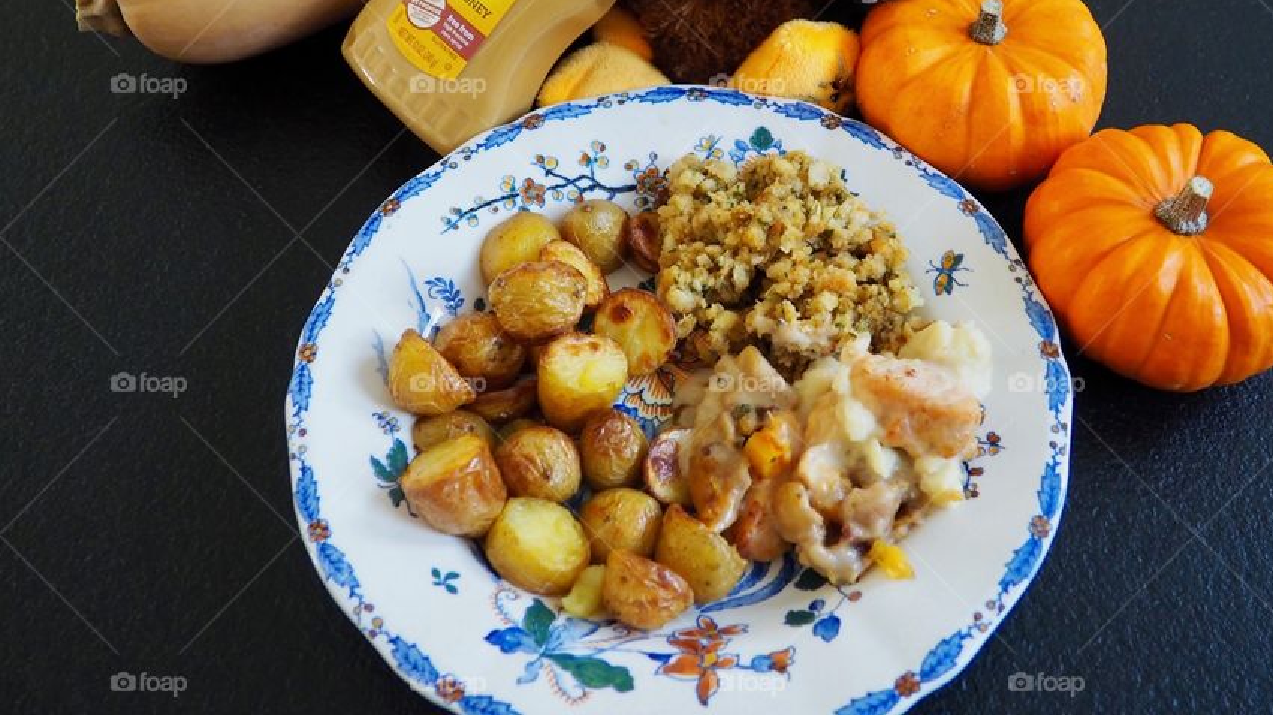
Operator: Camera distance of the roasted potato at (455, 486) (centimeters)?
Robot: 54.5
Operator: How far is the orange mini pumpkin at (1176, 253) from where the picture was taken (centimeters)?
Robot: 58.8
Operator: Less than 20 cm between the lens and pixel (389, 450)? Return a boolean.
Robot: false
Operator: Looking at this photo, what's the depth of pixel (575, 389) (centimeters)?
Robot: 56.9
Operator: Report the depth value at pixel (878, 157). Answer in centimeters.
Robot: 62.8
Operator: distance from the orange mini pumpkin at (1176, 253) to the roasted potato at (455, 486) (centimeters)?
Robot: 23.5
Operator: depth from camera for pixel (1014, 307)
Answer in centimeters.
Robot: 59.5
